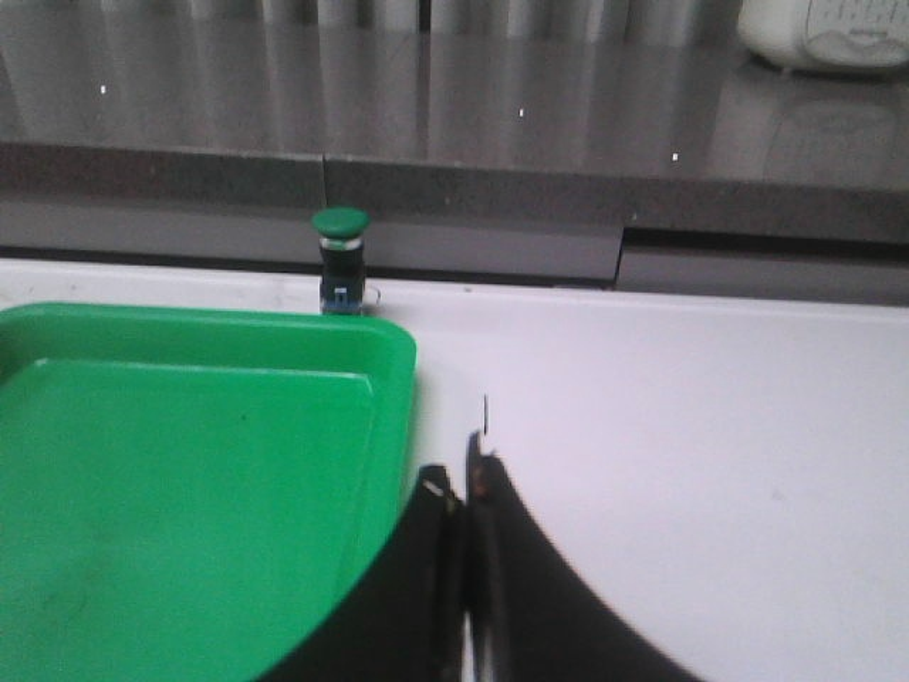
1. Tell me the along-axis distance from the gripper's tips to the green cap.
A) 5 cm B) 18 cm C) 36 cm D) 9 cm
C
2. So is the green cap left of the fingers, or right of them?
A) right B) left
B
